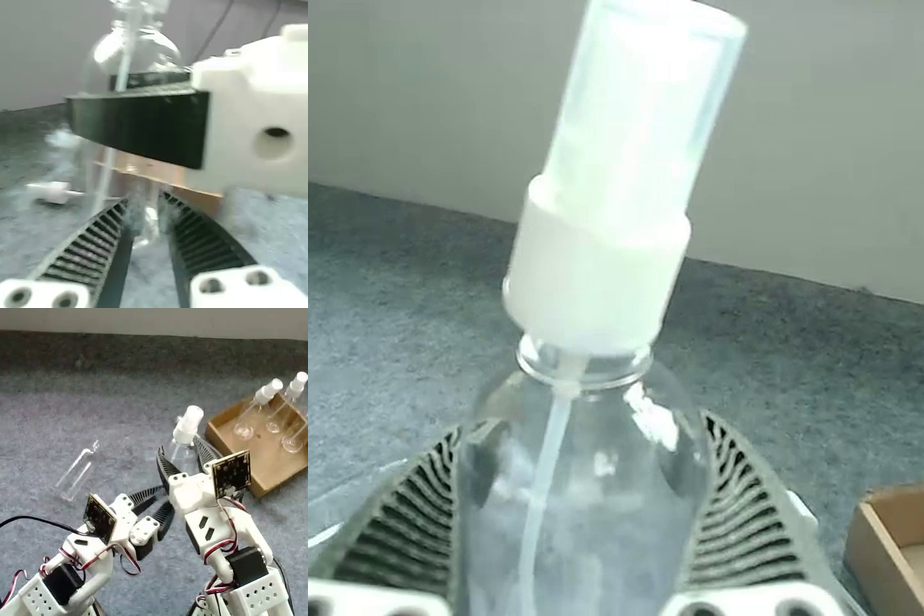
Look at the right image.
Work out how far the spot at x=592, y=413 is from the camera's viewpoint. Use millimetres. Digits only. 86
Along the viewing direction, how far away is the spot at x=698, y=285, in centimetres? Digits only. 47.8
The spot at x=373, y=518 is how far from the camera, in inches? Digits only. 3.3
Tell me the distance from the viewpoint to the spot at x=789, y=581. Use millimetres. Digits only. 76
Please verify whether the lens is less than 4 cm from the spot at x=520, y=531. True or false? false
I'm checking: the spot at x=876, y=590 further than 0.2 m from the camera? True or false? true
